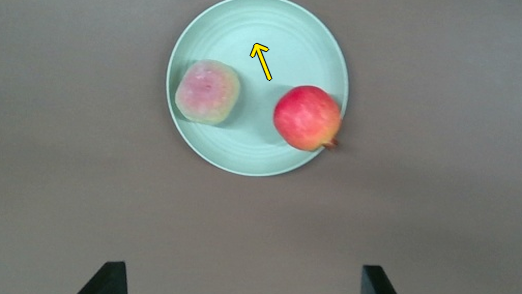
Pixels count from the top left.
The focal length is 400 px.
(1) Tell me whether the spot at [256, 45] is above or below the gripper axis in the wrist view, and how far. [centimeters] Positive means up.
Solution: +12.4
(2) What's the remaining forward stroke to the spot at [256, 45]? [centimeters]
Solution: 36.5
